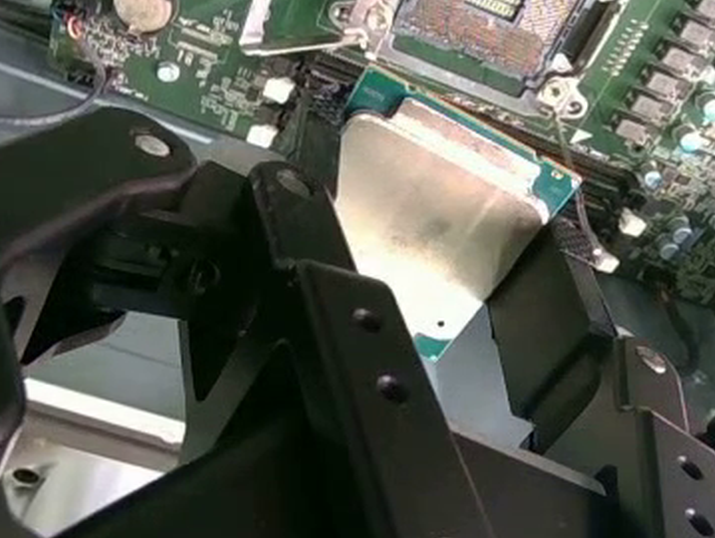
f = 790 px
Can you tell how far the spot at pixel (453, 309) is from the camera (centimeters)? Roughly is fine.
Approximately 16 cm
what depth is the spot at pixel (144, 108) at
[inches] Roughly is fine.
Approximately 12 in
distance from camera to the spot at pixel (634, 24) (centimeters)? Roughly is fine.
Approximately 27 cm
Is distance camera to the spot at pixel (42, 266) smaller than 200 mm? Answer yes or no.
Yes
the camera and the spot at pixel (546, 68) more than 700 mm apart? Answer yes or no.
No
